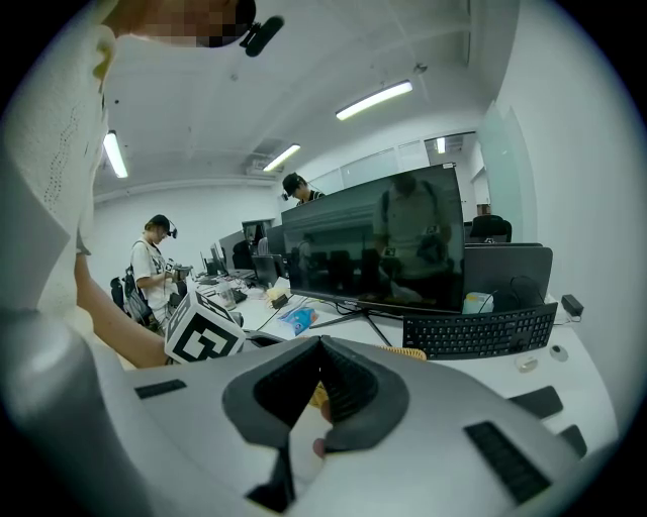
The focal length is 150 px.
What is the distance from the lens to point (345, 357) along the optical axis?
7.7 centimetres

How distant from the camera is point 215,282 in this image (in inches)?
61.25

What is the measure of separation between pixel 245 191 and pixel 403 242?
15.192 ft

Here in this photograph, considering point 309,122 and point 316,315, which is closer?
point 316,315

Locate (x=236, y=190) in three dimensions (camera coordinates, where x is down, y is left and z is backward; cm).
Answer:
(-194.0, 239.7, -363.4)

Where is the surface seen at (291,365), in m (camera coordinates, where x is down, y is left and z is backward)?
(0.057, 0.017, -0.072)

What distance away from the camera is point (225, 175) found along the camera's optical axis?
3.143 metres

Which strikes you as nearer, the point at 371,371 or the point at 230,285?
the point at 371,371

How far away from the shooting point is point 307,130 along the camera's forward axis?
9.467 ft

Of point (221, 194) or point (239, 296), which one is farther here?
point (221, 194)

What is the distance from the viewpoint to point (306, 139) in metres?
3.022

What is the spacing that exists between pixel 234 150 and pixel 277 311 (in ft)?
12.434

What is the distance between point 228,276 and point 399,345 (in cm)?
193.4

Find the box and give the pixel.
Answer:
(408,352)

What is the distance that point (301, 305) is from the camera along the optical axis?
2.466ft

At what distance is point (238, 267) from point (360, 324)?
1.023 metres

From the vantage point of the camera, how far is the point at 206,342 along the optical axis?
0.118m

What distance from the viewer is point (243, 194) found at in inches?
149.00
